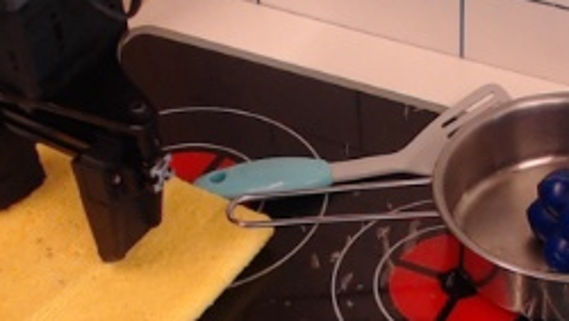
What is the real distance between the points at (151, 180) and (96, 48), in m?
0.05
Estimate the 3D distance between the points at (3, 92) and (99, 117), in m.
0.04
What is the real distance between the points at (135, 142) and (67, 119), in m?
0.03
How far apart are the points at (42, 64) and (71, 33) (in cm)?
1.5
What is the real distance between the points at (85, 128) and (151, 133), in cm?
2.9
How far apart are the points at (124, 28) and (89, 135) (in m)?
0.04
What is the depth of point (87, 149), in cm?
45.7
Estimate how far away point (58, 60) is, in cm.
44.2
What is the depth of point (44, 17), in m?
0.43
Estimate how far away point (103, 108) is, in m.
0.44
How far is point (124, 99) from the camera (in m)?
0.44
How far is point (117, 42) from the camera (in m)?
0.46
